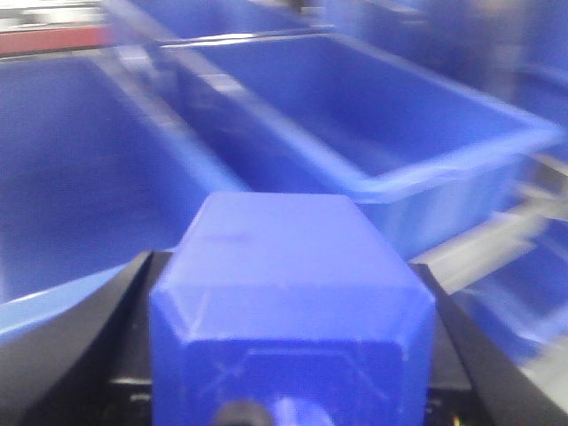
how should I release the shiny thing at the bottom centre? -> lower it gently, then let go
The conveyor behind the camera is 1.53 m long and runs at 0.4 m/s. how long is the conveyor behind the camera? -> 1.53 m
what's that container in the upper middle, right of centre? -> an open blue bin
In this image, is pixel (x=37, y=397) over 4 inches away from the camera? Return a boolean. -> false
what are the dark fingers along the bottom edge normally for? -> They're for gripping and holding objects.
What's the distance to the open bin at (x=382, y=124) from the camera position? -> 31.3 inches
